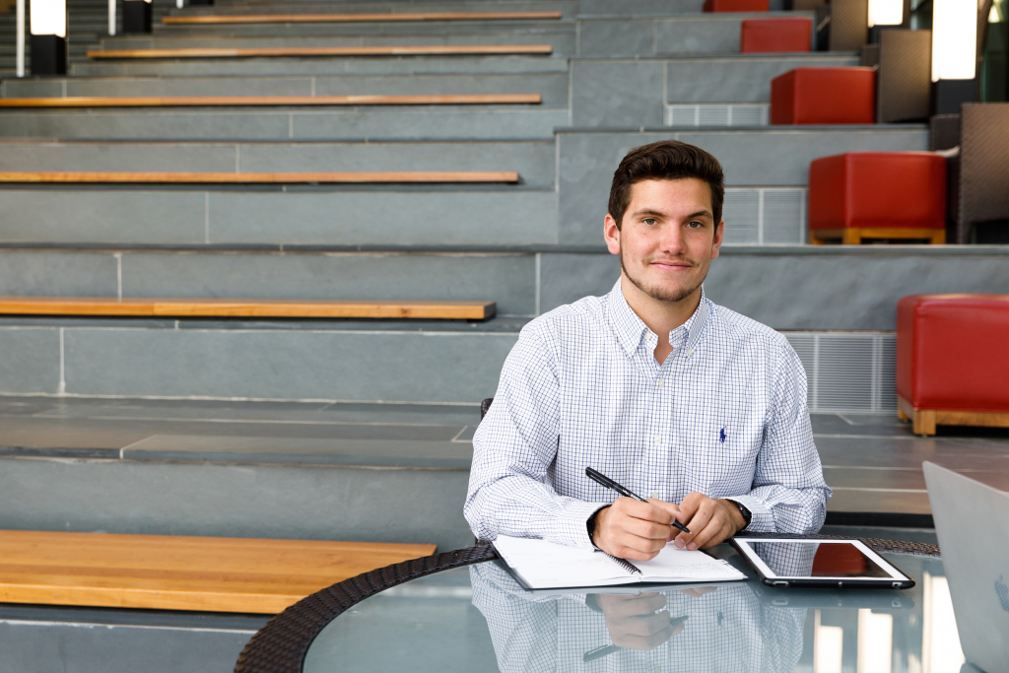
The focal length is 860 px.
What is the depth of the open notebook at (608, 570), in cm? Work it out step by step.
Endpoints: (502, 560), (738, 570)
Physical size ≈ 25.3 cm
Apparent size = sqrt((738 - 502)^2 + (570 - 560)^2) = 236 px
Distance from the camera = focal length * physical size / apparent size = 860 * 25.3 / 236 = 92.2 cm
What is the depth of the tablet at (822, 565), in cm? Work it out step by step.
Endpoints: (730, 539), (914, 582)
Physical size ≈ 20.2 cm
Apparent size = sqrt((914 - 730)^2 + (582 - 539)^2) = 189 px
Distance from the camera = focal length * physical size / apparent size = 860 * 20.2 / 189 = 91.9 cm
